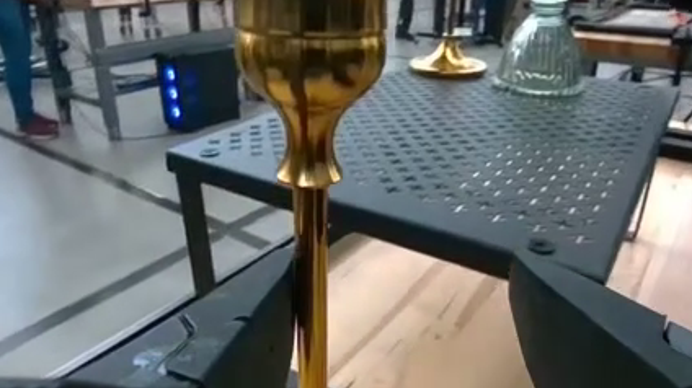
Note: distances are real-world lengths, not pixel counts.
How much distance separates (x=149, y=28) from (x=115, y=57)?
46.7 cm

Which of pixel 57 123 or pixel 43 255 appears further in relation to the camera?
pixel 57 123

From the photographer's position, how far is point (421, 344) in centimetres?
34.2

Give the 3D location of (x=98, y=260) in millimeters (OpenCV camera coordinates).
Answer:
(-942, 252, 2032)

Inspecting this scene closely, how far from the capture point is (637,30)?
1.599 m

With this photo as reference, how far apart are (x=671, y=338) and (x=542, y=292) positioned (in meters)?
0.024

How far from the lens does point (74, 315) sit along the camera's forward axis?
1.720 m

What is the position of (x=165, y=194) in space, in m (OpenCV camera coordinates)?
(-0.859, 0.004, 2.543)

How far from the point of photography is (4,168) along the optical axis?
9.359 feet

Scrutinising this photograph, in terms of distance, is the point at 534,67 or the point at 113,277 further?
the point at 113,277

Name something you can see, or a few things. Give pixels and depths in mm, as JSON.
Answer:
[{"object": "stem", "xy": [309, 302], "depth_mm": 99}]

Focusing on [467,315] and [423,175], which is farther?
[467,315]

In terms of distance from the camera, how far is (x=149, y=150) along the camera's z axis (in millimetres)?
3097

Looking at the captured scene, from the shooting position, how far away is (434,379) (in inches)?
12.38

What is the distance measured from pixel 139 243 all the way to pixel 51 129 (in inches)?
66.33

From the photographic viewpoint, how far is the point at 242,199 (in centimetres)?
249.9

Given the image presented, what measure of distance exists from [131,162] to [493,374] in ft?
9.612

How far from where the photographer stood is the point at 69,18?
3471mm
